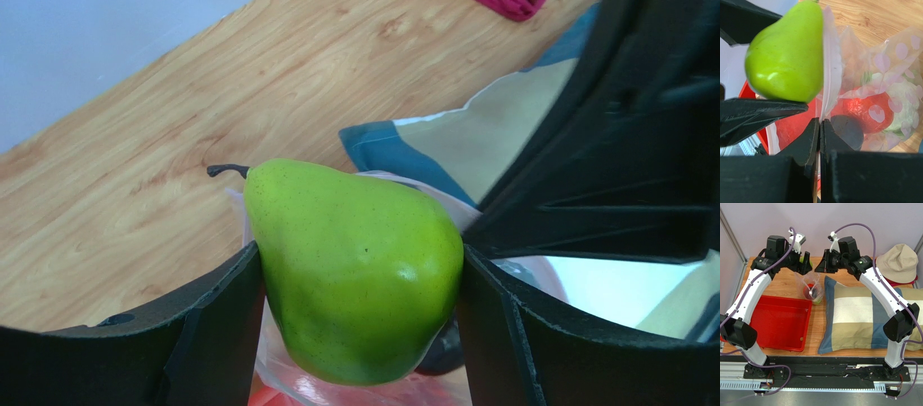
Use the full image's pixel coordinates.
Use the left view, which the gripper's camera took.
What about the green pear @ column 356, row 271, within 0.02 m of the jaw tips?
No.

